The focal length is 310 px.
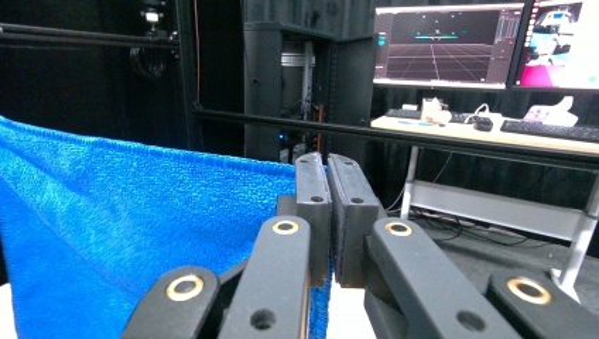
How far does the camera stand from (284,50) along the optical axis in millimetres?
2066

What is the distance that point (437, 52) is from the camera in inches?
55.39

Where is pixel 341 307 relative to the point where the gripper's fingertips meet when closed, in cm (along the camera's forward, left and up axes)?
(33.8, -5.3, -19.7)

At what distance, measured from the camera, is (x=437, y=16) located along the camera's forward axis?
1370 mm

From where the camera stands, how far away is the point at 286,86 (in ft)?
7.006

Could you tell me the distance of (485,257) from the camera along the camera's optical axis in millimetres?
1626

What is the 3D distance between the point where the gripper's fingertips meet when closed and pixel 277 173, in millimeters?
38

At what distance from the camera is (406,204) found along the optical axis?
1628 mm

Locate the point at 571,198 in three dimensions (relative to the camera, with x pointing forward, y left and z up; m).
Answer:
(1.644, -1.471, -0.158)

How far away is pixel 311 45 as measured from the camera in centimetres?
200.1

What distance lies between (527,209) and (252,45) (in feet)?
5.056

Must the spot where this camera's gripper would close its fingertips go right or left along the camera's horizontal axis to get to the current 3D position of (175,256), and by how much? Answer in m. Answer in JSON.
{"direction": "left", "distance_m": 0.083}

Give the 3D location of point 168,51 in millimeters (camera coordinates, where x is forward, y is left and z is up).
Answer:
(1391, 592, 536)

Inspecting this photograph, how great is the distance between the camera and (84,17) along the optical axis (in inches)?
45.59

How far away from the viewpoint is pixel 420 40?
1417 millimetres

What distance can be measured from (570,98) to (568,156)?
481 mm

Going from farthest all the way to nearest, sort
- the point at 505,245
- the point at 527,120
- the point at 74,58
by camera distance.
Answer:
the point at 505,245 → the point at 527,120 → the point at 74,58

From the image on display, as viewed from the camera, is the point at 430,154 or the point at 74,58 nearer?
the point at 74,58

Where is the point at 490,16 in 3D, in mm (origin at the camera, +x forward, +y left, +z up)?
(1303, -821, 655)

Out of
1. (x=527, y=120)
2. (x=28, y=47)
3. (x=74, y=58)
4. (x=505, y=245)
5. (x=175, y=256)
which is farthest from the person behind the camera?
(x=505, y=245)

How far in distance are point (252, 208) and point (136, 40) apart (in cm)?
131.9

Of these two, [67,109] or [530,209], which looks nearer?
[67,109]

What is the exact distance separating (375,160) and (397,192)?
0.263 m

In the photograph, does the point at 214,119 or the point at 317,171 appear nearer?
the point at 317,171

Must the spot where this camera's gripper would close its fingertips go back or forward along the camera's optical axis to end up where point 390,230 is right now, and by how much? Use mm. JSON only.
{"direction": "back", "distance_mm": 41}

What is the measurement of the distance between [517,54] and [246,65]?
1.201m

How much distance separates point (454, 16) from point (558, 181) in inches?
42.43
